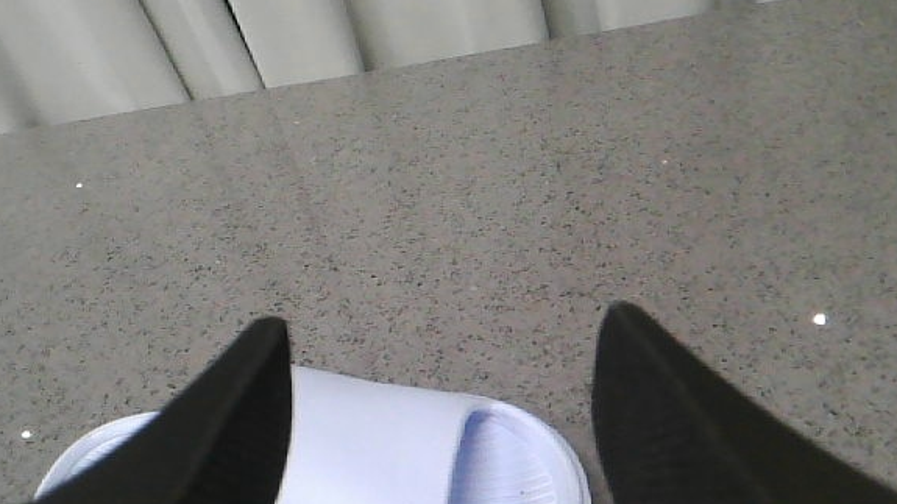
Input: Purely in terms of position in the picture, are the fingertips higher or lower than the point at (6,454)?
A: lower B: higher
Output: B
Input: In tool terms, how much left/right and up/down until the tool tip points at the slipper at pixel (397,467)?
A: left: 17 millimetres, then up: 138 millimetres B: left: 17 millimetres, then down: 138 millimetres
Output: B
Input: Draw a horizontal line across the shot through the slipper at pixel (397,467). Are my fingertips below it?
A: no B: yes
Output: A
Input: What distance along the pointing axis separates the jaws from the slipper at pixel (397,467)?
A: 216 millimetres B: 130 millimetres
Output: B
